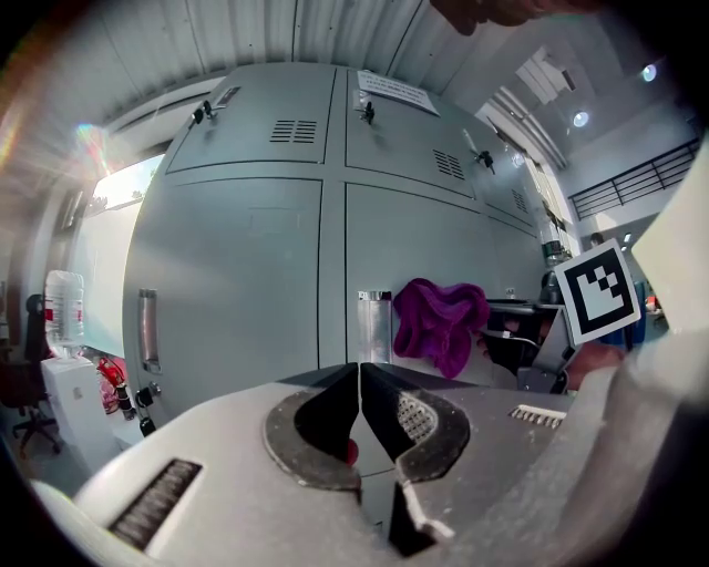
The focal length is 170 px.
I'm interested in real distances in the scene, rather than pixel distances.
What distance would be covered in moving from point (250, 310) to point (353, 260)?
127mm

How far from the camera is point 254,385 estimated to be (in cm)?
14.8

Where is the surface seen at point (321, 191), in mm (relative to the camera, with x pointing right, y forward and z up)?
(-43, 197, 118)

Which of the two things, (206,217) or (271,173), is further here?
(271,173)

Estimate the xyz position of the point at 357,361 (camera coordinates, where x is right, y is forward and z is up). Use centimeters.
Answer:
(0.2, 17.9, -8.9)

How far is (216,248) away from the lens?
0.158 meters

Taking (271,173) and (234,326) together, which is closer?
(234,326)

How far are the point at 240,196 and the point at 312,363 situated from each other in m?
0.218

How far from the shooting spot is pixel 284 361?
0.527 ft

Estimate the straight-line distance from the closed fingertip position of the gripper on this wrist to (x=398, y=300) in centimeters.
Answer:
10.3

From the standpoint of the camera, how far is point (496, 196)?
0.295 metres

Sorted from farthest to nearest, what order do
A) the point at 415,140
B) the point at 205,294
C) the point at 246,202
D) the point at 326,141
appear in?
the point at 415,140 → the point at 326,141 → the point at 246,202 → the point at 205,294

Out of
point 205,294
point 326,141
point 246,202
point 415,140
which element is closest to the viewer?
point 205,294

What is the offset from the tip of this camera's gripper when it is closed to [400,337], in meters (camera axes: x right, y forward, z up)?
(0.044, 0.075, -0.010)

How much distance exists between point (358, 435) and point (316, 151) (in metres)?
0.389

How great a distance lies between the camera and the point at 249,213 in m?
0.172

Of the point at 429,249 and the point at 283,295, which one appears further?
the point at 429,249

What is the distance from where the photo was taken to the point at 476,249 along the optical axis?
0.813ft

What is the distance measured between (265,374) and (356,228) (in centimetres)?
19.8

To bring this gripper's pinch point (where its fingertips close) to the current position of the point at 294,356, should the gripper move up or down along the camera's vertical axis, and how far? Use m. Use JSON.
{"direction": "down", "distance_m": 0.025}

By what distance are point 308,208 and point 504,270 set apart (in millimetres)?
362

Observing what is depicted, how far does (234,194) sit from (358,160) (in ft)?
0.587

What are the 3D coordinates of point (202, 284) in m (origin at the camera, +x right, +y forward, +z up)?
(-0.172, 0.149, -0.001)

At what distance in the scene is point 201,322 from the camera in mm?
143

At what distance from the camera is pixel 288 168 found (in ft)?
0.624

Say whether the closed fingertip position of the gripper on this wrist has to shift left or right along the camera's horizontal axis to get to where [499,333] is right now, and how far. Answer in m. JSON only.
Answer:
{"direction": "right", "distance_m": 0.129}

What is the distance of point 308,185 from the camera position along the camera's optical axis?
0.193 m
